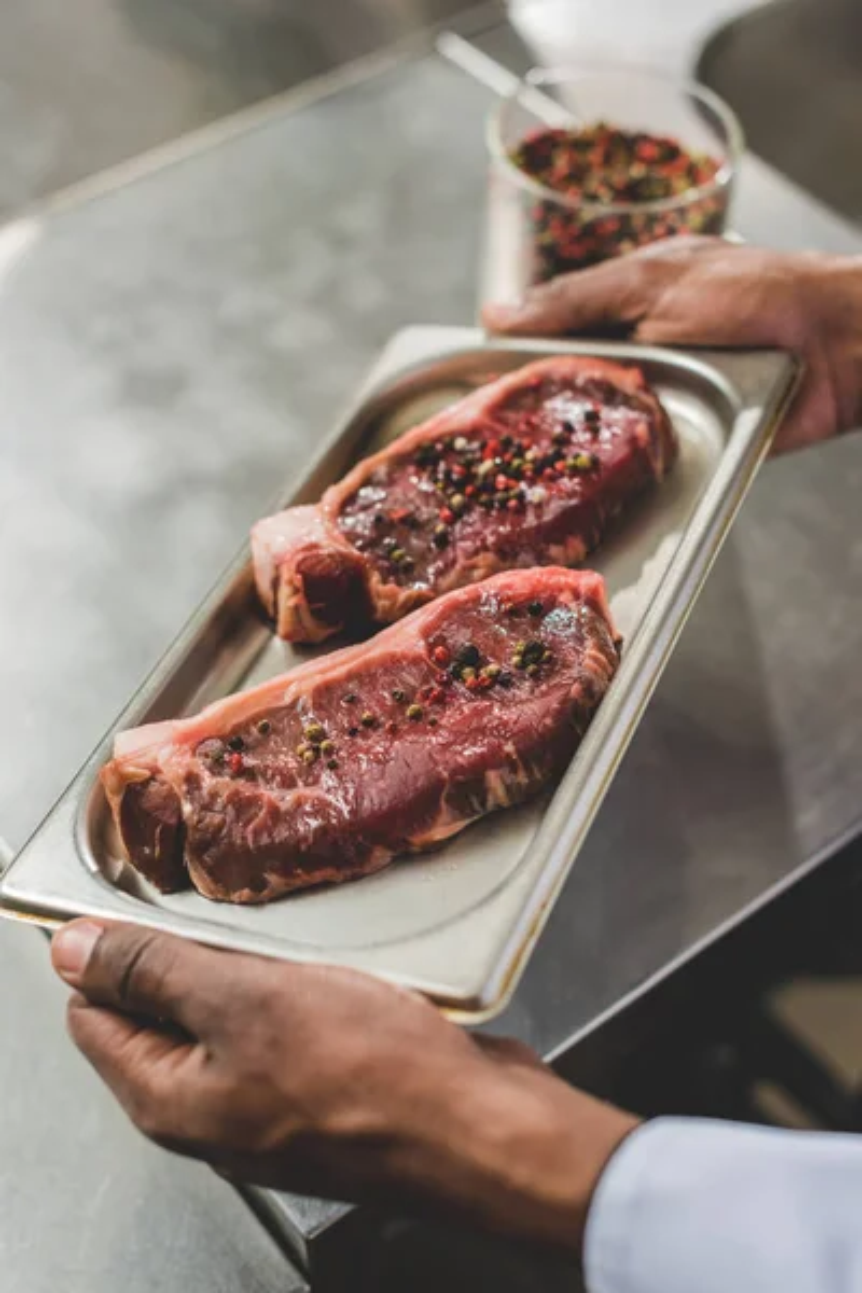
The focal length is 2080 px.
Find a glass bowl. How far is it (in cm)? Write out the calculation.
Position in the image: (591, 218)
Edges: (485, 227), (731, 110)
Size in the image = √((731 − 485)² + (227 − 110)²) = 272 px
Real size ≈ 11.8 cm
Distance = focal length × real size ÷ size in the image = 2080 × 11.8 ÷ 272 = 90.2 cm
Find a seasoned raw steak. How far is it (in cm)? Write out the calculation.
Position in the image: (369, 744)
Edges: (128, 852), (610, 636)
Size in the image = √((610 − 128)² + (852 − 636)²) = 528 px
Real size ≈ 16.9 cm
Distance = focal length × real size ÷ size in the image = 2080 × 16.9 ÷ 528 = 66.6 cm
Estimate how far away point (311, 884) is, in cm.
65.0
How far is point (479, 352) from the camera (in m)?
0.83
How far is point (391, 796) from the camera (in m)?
0.65
